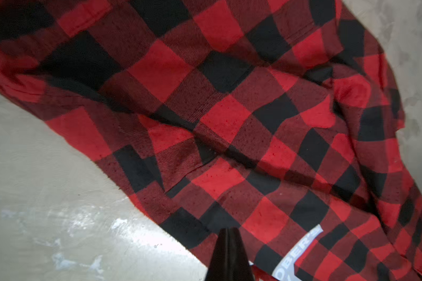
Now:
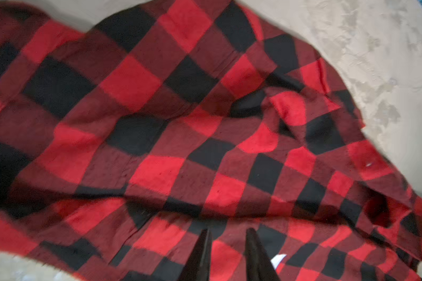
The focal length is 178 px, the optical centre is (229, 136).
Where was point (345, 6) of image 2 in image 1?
[382, 18]
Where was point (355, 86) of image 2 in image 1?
hidden
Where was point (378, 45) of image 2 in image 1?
[408, 60]
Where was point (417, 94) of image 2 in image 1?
out of view
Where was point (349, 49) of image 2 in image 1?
hidden
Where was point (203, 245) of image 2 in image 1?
on the gripper
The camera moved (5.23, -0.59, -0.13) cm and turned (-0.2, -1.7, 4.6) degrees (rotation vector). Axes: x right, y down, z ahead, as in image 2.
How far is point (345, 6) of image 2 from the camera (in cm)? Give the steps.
Match in image 1: (382, 18)
Lens distortion: small, but non-square pixels can throw off triangulation
Depth by eye ≈ 25.2 cm
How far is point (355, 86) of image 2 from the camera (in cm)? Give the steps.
Match in image 1: hidden, so can't triangulate
Depth by eye ≈ 26.7 cm
